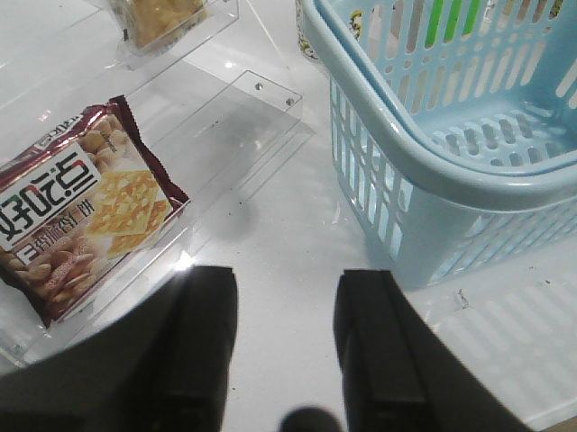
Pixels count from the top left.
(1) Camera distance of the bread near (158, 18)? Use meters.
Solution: Approx. 0.382 meters
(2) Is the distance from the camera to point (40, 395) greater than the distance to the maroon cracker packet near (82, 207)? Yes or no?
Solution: No
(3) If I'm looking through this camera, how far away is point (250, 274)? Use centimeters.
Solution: Approx. 38.5 centimeters
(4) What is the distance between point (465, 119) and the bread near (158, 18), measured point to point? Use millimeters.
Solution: Approx. 327 millimeters
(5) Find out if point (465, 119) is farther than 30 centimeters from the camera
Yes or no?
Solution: Yes
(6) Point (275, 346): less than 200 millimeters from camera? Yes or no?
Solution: No
